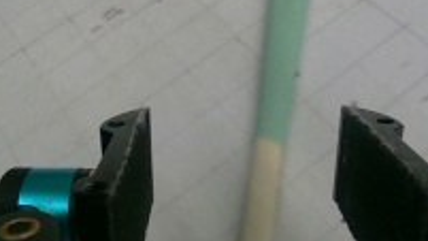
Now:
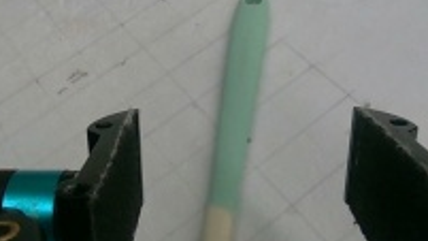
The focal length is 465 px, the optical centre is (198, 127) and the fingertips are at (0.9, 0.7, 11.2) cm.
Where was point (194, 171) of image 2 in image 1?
[239, 106]
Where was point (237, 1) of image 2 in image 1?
out of view
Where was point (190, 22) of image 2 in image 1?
out of view
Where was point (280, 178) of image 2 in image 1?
[331, 111]
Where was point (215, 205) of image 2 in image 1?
[262, 139]
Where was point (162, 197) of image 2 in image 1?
[206, 132]
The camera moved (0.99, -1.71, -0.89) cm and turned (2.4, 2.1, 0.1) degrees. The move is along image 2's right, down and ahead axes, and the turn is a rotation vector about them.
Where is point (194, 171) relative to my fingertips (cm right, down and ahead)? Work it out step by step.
Match in image 1: (239, 106)
Lens distortion: small
Without the rotation = (239, 106) rotated by (-2.4, -2.1, -0.1) degrees = (222, 125)
Parallax in y = 125 - 171 = -46 px
Pixels from centre = 125 - 127 = -2 px
Depth = (focal length * move down - pixels from centre * move ahead) / parallax = (465 * (-1.71) - (-2) * (-0.89)) / (-46) = (-795.15 - 1.78) / (-46) = -796.93 / (-46) = 17.3 cm
Right of the camera = (x - centre x) * depth / focal length = (194 - 198) * 17.3 / 465 = -0.1 cm
Down from the camera = (y - centre y) * depth / focal length = (171 - 127) * 17.3 / 465 = 1.6 cm
Offset = (right, down, depth) - fingertips = (-0.1, 1.6, 17.3) - (0.9, 0.7, 11.2) = (-1.0, 0.9, 6.1) cm
Is that point where the fingertips would close? no
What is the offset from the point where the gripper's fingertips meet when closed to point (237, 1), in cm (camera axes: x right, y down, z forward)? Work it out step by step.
Match in image 1: out of view, so can't triangulate
Depth by eye ≈ 21.5 cm
Right of the camera = (x - centre x) * depth / focal length = (237 - 198) * 21.5 / 465 = 1.8 cm
Down from the camera = (y - centre y) * depth / focal length = (1 - 127) * 21.5 / 465 = -5.8 cm
Offset = (right, down, depth) - fingertips = (1.8, -5.8, 21.5) - (0.9, 0.7, 11.2) = (0.9, -6.5, 10.3) cm
Is that point where the fingertips would close? no
